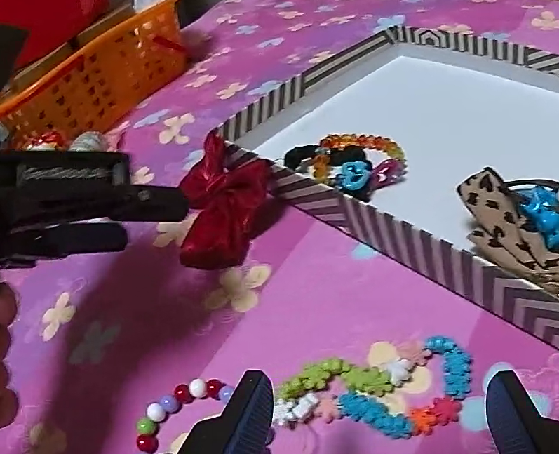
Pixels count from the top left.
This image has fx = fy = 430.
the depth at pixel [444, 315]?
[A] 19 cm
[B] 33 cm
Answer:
A
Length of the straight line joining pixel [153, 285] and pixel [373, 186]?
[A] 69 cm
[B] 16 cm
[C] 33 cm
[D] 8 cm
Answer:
B
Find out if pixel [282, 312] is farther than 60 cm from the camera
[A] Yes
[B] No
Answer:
B
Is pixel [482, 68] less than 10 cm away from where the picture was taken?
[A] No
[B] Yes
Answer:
A
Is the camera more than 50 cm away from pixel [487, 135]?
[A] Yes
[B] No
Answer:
B
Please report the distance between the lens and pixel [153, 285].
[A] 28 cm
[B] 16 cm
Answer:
A
